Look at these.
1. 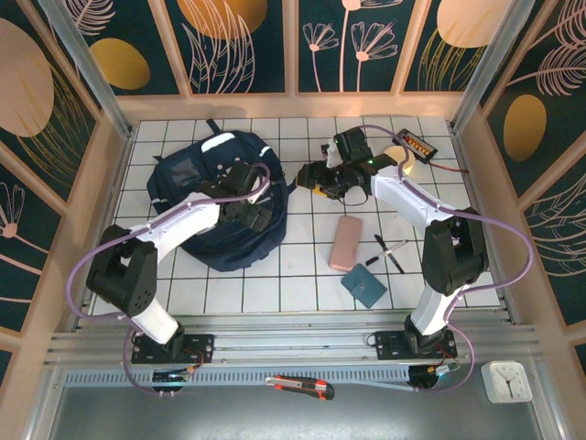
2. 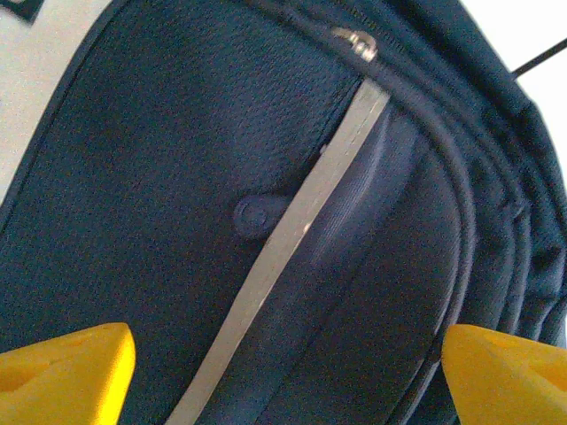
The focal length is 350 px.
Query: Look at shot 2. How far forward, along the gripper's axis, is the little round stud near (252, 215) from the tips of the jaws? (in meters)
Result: approx. 0.033 m
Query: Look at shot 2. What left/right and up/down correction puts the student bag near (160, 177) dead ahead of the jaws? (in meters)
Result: left: 0.044 m / up: 0.029 m
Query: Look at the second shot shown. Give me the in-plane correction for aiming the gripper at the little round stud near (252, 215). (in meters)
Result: left: 0.011 m / up: 0.021 m
